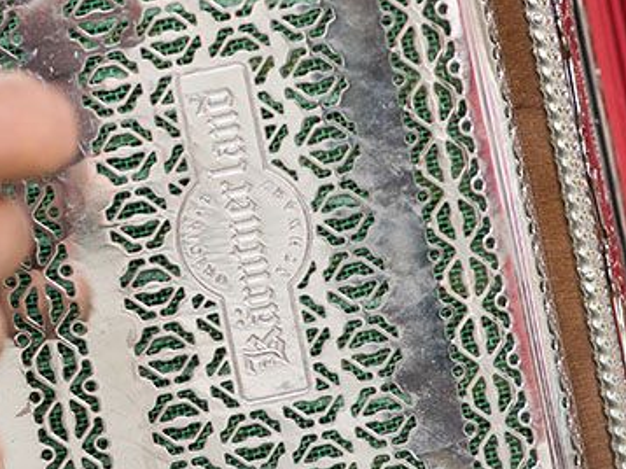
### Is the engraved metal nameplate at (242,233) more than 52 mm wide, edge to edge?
no

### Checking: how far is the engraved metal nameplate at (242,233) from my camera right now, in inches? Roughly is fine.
21 in

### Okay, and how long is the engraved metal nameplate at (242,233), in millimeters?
83 mm

